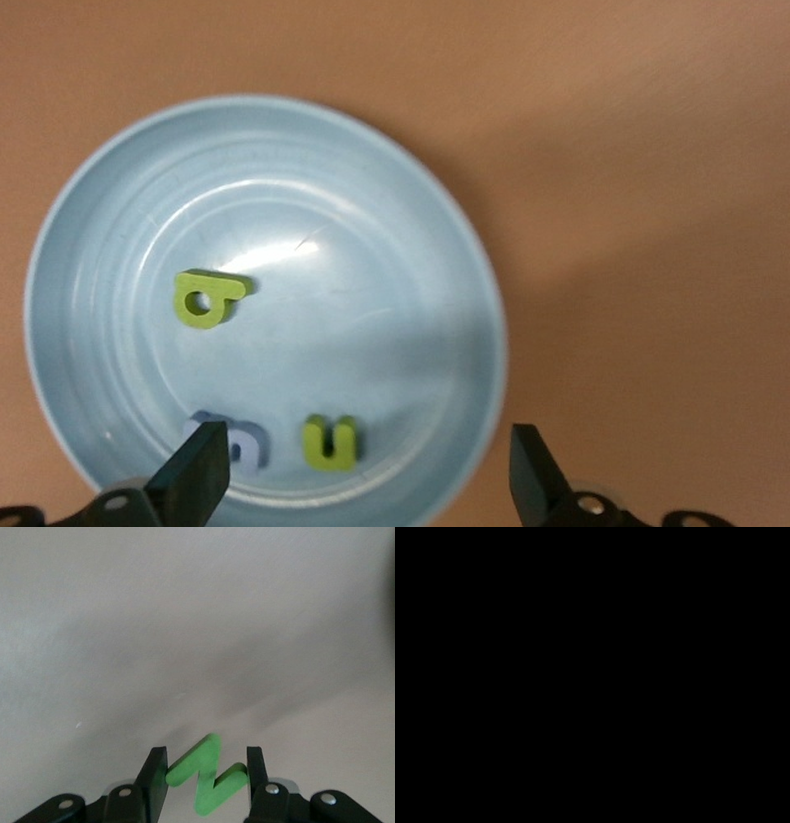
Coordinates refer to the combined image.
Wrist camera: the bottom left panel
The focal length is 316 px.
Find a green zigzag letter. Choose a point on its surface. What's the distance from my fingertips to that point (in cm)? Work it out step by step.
Where the fingertips would meet: at (205, 762), depth ≈ 16.4 cm
Green zigzag letter: at (207, 772), depth ≈ 14.9 cm
Ahead = object depth - fingertip depth = 14.9 - 16.4 = -1.5 cm
Right of the fingertips ≈ 0.2 cm
Down from the fingertips ≈ -0.1 cm
Straight-line distance = sqrt(ahead^2 + right^2 + down^2) = sqrt((-1.5)^2 + 0.2^2 + (-0.1)^2) = 1.5 cm
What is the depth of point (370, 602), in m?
0.195
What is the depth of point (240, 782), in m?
0.150
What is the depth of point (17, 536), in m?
0.177
